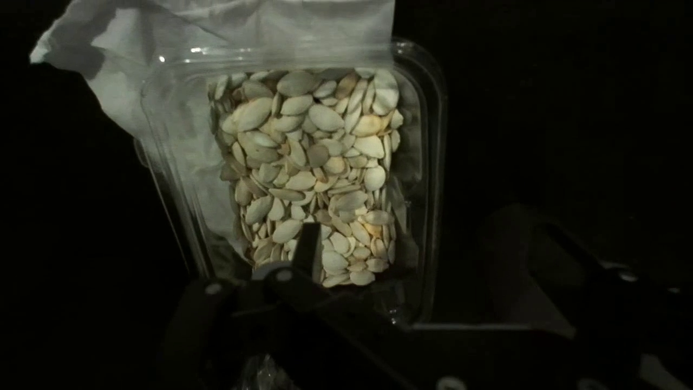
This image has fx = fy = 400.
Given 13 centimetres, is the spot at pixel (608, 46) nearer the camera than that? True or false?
False.
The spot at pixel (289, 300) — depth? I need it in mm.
Around 104 millimetres.
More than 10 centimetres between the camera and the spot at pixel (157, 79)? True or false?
True.
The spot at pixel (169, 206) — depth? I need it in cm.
27.7 centimetres or so.
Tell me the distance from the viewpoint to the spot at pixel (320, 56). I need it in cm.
Around 21.1 centimetres.
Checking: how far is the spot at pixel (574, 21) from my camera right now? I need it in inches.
Close to 8.8 inches.
